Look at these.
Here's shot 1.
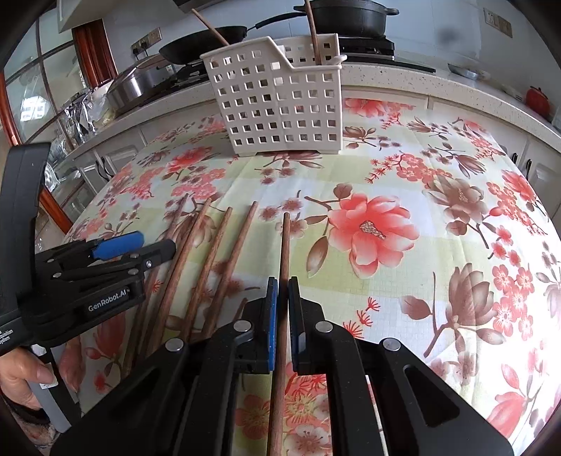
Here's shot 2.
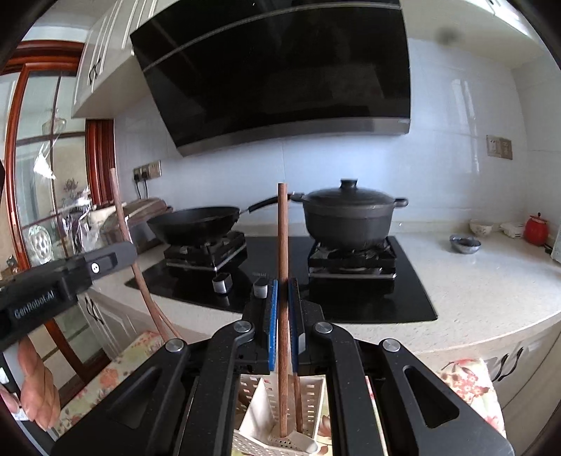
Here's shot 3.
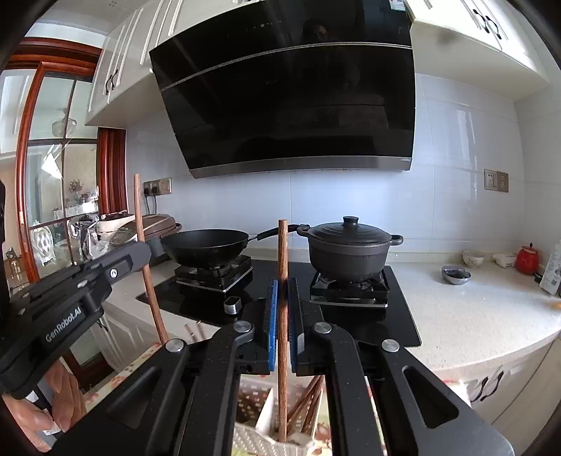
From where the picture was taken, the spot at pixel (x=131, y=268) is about 120 millimetres away.
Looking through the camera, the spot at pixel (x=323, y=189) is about 851 millimetres away.
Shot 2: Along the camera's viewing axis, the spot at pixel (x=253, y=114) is 651 millimetres out.
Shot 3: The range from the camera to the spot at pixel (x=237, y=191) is 963 millimetres.
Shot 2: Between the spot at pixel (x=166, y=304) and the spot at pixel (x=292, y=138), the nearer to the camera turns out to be the spot at pixel (x=166, y=304).
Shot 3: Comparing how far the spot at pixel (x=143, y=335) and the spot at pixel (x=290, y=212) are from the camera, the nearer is the spot at pixel (x=143, y=335).
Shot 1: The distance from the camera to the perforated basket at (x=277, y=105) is 210 millimetres.
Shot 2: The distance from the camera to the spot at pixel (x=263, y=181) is 864 millimetres.
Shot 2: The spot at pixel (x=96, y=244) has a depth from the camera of 702 millimetres.
